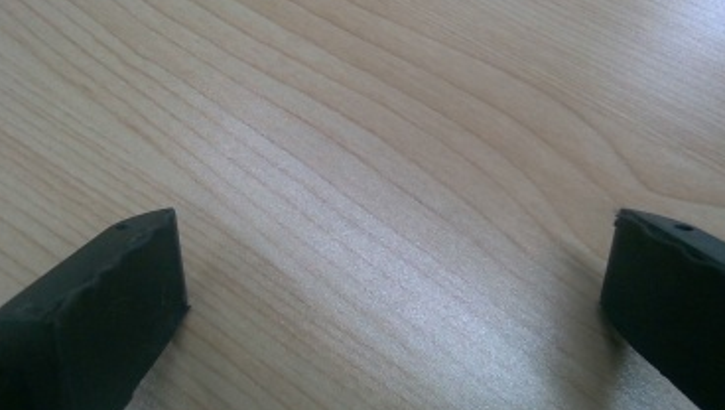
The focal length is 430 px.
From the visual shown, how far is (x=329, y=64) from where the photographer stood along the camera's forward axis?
0.127m

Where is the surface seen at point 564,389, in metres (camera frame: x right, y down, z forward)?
(0.042, 0.038, 0.090)

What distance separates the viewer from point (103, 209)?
0.348 feet

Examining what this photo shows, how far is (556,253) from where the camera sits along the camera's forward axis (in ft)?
0.338

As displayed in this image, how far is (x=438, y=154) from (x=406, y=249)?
0.028 m

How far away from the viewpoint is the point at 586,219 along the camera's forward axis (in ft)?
0.350

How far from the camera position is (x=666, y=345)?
0.072m

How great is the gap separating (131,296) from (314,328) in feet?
0.132

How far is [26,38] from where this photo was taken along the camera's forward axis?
130 millimetres

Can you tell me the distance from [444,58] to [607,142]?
0.051m

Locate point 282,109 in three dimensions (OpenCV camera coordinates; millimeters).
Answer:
(-22, -27, 120)

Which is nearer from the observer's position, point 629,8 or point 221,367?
point 221,367

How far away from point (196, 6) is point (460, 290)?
0.120 m

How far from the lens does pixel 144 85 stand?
0.122 meters

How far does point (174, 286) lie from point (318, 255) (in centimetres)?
3.3

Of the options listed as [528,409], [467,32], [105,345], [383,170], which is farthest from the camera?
[467,32]

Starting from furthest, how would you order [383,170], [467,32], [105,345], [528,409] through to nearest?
[467,32] → [383,170] → [528,409] → [105,345]

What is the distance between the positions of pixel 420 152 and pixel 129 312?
0.253ft

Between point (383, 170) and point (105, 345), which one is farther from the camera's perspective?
point (383, 170)

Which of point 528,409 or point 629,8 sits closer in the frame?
point 528,409

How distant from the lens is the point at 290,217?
0.348 ft

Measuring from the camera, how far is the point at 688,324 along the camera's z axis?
0.221ft

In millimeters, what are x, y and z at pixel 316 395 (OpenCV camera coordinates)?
(-10, 40, 89)
